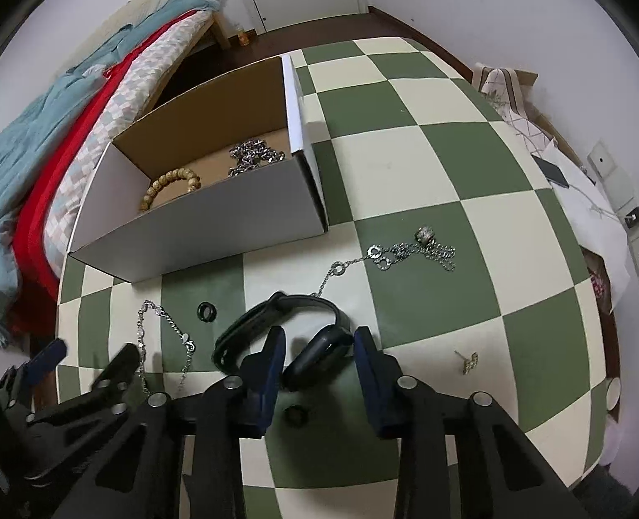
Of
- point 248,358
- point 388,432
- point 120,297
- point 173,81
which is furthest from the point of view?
point 173,81

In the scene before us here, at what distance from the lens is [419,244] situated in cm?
14.8

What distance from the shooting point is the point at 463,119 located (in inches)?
7.10

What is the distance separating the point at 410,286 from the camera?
14.0cm

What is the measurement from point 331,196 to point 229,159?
103 millimetres

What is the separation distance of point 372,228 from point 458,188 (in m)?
0.072

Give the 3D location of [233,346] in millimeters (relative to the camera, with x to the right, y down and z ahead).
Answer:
(-51, 51, 141)

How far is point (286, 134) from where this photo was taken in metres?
0.202

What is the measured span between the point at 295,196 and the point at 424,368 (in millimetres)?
113

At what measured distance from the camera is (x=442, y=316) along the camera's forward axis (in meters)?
0.130

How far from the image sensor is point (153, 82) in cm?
50.8

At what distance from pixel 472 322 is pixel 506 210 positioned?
8.6cm

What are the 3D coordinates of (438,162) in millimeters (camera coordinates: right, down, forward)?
(89, -73, 167)

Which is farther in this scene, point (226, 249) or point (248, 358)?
point (226, 249)

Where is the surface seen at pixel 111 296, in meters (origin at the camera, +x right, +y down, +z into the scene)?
(-0.197, 0.033, 0.182)

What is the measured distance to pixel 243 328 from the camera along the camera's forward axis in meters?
0.141

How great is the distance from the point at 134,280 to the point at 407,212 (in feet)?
0.719

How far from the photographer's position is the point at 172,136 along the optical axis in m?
0.184

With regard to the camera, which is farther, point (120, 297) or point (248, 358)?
point (120, 297)

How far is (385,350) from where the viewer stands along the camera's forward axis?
13.0 cm

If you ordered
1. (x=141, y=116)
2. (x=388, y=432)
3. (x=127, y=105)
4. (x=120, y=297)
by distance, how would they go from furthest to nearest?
(x=141, y=116) > (x=127, y=105) > (x=120, y=297) > (x=388, y=432)

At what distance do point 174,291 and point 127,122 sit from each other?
561 mm
